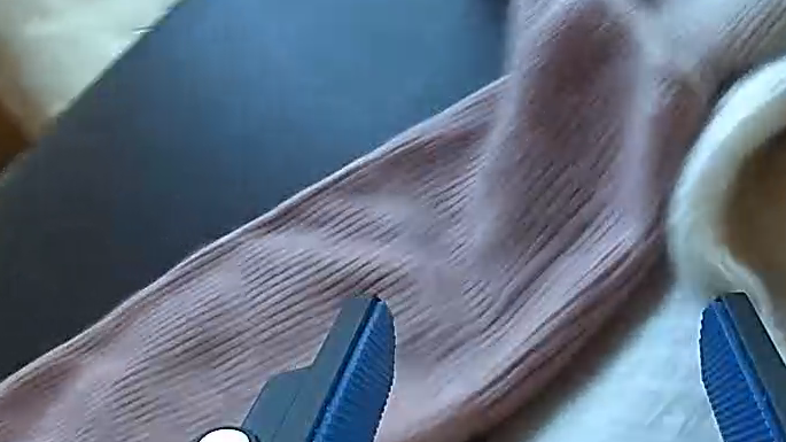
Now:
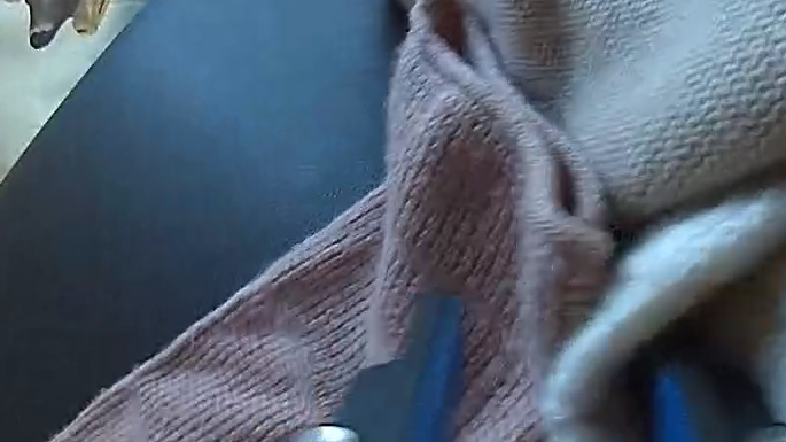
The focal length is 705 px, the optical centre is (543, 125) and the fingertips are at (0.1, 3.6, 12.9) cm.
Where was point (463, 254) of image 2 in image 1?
[569, 121]
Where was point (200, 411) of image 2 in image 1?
[299, 261]
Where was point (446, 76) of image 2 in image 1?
out of view
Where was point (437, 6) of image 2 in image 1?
out of view
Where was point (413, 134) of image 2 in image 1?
[535, 27]
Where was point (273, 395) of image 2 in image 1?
[377, 245]
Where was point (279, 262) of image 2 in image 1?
[396, 138]
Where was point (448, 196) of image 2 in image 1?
[559, 77]
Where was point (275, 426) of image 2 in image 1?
[376, 268]
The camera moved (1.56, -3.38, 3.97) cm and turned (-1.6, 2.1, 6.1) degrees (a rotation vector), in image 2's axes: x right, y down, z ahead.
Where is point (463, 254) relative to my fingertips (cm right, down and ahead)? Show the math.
Match in image 1: (569, 121)
Lens distortion: small
With the camera's turn undone = (569, 121) rotated by (1.6, -2.1, -6.1) degrees = (542, 100)
Disparity in y = 100 - 254 = -154 px
Pixels from centre = 100 - 125 = -25 px
Depth = (focal length · move down - pixels from centre · move ahead) / disparity = (705 · (-3.38) - (-25) · 3.97) / (-154) = (-2382.9 - (-99.25)) / (-154) = -2283.65 / (-154) = 14.8 cm
Right of the camera = (x - centre x) · depth / focal length = (463 - 543) · 14.8 / 705 = -1.7 cm
Down from the camera = (y - centre y) · depth / focal length = (254 - 125) · 14.8 / 705 = 2.7 cm
From the fingertips = (right, down, depth) - fingertips = (-1.7, 2.7, 14.8) - (0.1, 3.6, 12.9) = (-1.8, -0.9, 1.9) cm
If I closed now, would that point be between the fingertips? no
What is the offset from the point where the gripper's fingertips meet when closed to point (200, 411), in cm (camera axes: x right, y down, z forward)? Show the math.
Match in image 1: (299, 261)
Lens distortion: too large to triangulate
Estimated depth ≈ 16.6 cm
Right of the camera ≈ -9.5 cm
Down from the camera ≈ 7.9 cm
From the fingertips = (right, down, depth) - fingertips = (-9.5, 7.9, 16.6) - (0.1, 3.6, 12.9) = (-9.6, 4.3, 3.7) cm
If I closed now, would that point be between the fingertips? no
